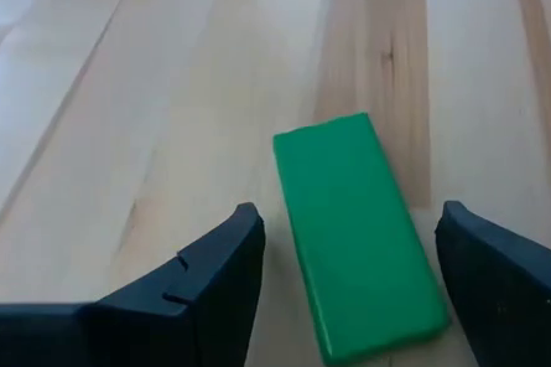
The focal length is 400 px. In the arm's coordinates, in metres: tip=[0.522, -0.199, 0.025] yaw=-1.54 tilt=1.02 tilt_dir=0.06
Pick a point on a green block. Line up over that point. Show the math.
Green block: at (357, 232)
Where the gripper would land: (349, 225)
Error right in the image ≈ 0.002 m
Error up in the image ≈ -0.008 m
Image right, in the arm's axes = (cos(yaw), sin(yaw)) = (cos(-1.54), sin(-1.54)) = (0.031, -1.000)
Image up, in the arm's axes = (-sin(yaw), cos(yaw)) = (1.000, 0.031)
Move = error right * image right + error up * image up = 0.002 * (0.031, -1.000) + (-0.008) * (1.000, 0.031) = (-0.008, -0.002) m
New position = tip + move = (0.522, -0.199) + (-0.008, -0.002) = (0.514, -0.201) m
Distance to move = sqrt((-0.008)^2 + (-0.002)^2) = 0.008 m
Lined up already (within 0.02 m)? 0.008 < 0.02, so yes
